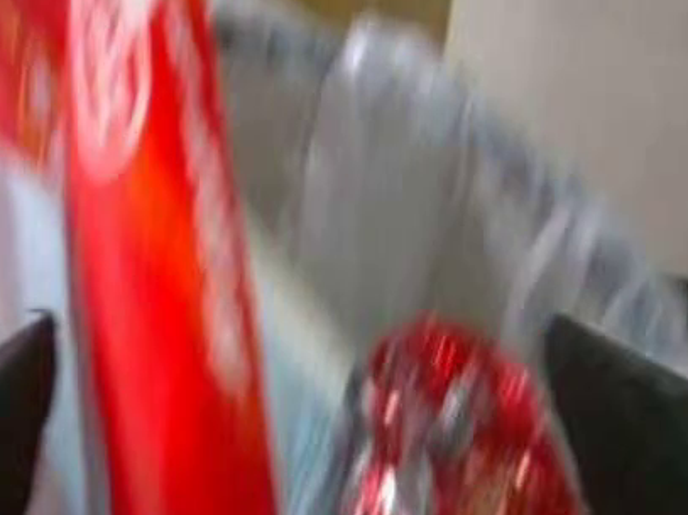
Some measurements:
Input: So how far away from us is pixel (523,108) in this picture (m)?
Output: It's 0.978 metres away.
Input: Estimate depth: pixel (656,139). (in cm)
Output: 94.8 centimetres, roughly.
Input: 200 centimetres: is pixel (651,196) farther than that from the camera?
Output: No.
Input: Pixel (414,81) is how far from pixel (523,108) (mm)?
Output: My estimate is 773 millimetres.
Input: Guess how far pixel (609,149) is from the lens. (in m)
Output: That's 0.971 metres.
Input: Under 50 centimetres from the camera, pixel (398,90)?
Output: Yes.
